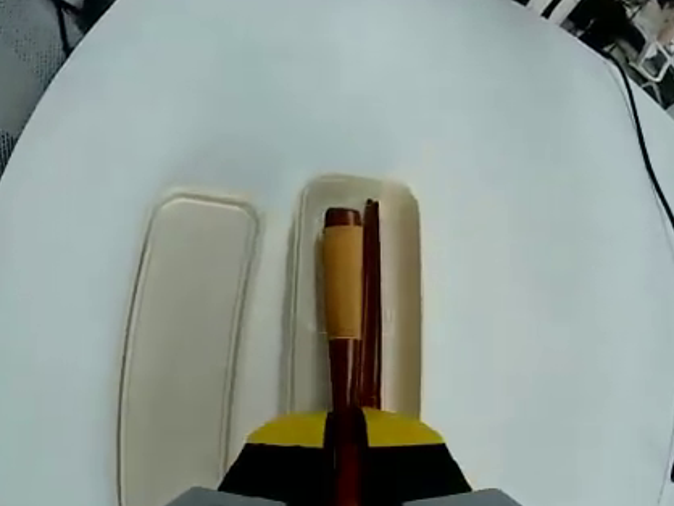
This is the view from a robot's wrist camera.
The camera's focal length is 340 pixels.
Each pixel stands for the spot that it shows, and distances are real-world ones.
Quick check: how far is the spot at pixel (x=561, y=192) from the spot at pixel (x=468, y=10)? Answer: 208 millimetres
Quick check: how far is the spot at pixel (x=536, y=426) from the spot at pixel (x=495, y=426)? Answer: 31 millimetres
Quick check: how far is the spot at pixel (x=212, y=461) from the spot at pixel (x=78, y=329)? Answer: 86 millimetres
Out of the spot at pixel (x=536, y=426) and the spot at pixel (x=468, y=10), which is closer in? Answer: the spot at pixel (x=536, y=426)
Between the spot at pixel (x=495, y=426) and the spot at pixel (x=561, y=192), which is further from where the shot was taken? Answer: the spot at pixel (x=561, y=192)
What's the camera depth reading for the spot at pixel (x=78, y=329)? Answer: 122 millimetres
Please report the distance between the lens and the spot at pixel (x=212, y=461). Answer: 119 millimetres
